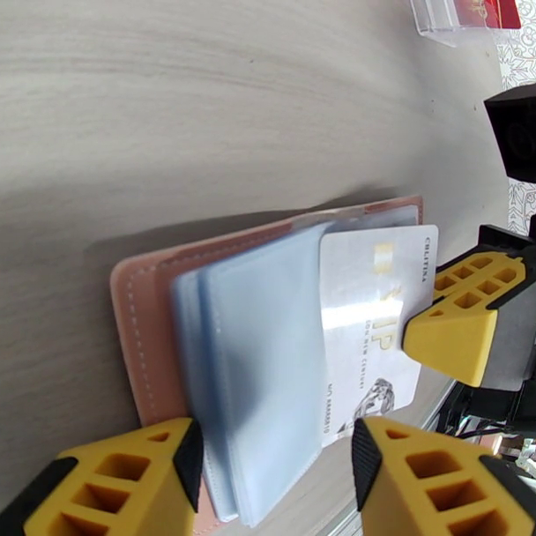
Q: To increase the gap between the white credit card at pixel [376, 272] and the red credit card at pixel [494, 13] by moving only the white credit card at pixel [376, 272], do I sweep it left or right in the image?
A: left
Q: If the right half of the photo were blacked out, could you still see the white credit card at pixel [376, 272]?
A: no
